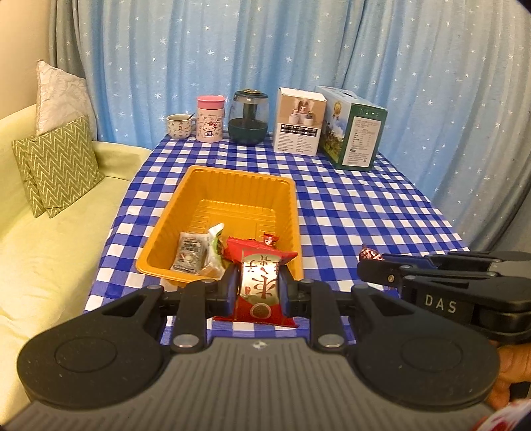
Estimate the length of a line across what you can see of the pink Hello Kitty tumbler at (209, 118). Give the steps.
Real span ≈ 8.7 cm
Edge pixels: (196, 118), (224, 119)
Span in the image = √((224 - 196)² + (119 - 118)²) = 28 px
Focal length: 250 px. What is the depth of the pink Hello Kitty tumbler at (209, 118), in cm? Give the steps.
Depth = focal length · real span / span in the image = 250 · 8.7 / 28 = 77.7 cm
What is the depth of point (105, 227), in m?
0.848
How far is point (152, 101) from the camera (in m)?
1.014
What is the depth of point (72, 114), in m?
0.893
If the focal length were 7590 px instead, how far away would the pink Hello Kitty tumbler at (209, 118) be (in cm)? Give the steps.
Depth = focal length · real span / span in the image = 7590 · 8.7 / 28 = 2358.3 cm
